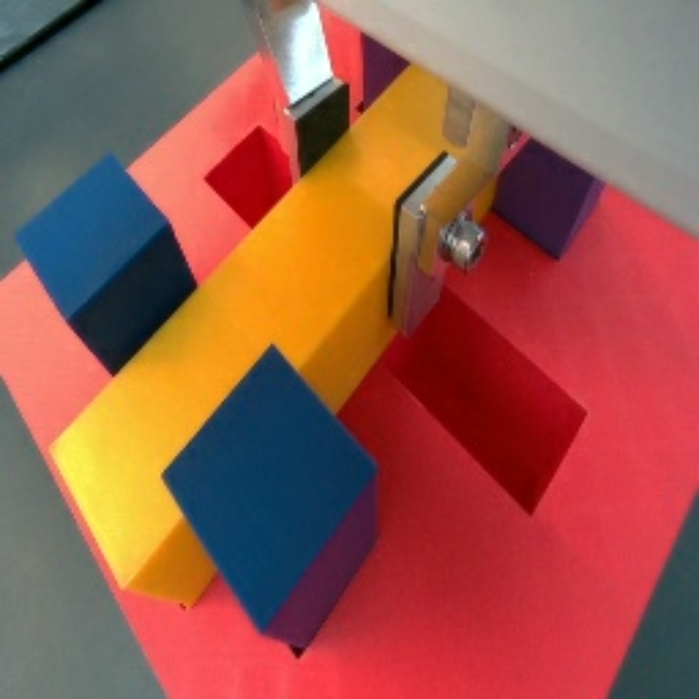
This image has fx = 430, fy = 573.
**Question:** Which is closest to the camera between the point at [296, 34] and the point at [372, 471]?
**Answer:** point at [372, 471]

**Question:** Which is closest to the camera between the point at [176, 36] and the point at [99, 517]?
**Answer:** point at [99, 517]

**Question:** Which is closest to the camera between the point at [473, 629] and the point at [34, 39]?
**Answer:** point at [473, 629]

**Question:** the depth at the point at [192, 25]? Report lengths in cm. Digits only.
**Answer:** 32.6

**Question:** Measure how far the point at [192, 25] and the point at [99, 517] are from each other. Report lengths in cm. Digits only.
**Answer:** 31.5

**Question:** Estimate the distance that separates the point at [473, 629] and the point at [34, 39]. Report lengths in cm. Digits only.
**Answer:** 42.7

